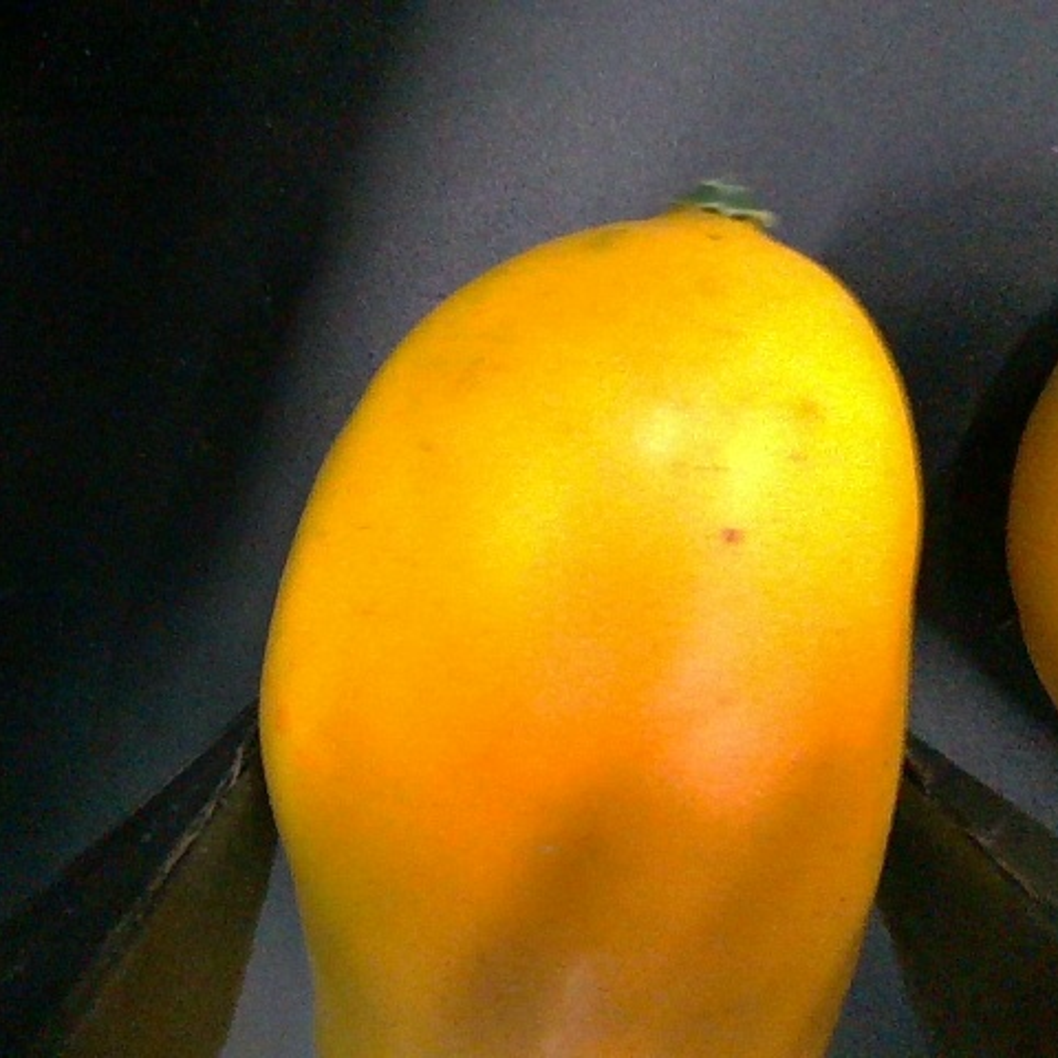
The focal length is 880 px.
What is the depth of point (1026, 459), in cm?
9.4
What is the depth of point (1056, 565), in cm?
8.8
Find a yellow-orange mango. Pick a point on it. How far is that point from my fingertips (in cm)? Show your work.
Where the fingertips would meet: pixel (561, 736), depth ~ 10.0 cm
Yellow-orange mango: pixel (605, 640), depth ~ 6.5 cm
Ahead = object depth - fingertip depth = 6.5 - 10.0 = -3.5 cm
Right of the fingertips ~ 0.0 cm
Down from the fingertips ~ -1.5 cm
Distance = sqrt(ahead**2 + right**2 + down**2) = sqrt((-3.5)**2 + 0.0**2 + (-1.5)**2) = 3.8 cm
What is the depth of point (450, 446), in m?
0.069
